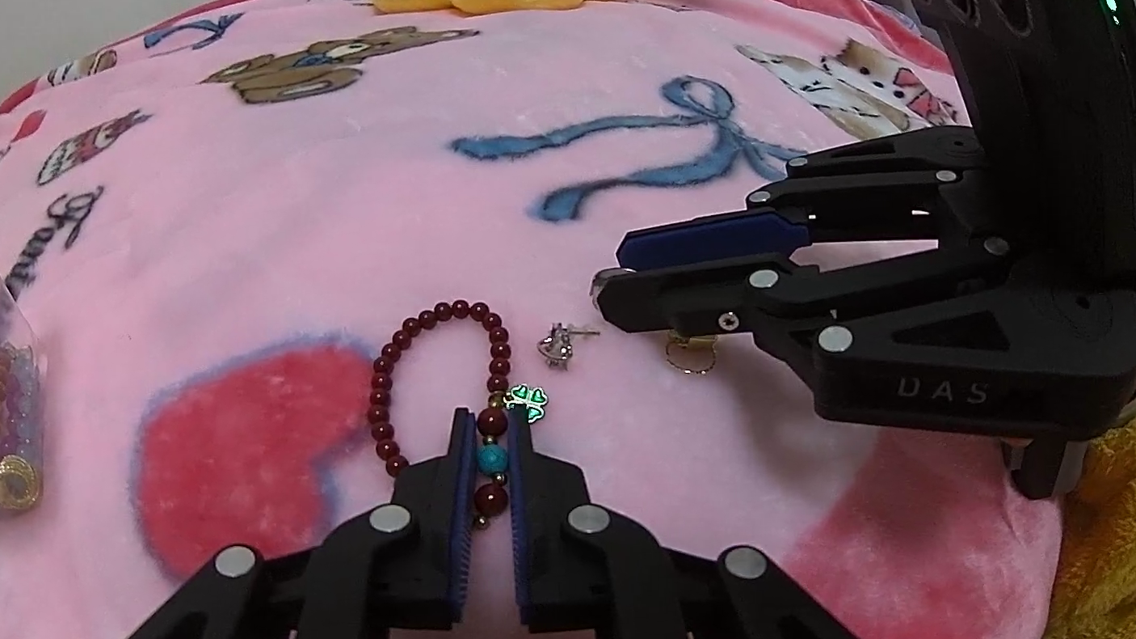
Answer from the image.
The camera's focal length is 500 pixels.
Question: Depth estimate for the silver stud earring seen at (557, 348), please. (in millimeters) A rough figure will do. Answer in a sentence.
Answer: Its depth is about 140mm.

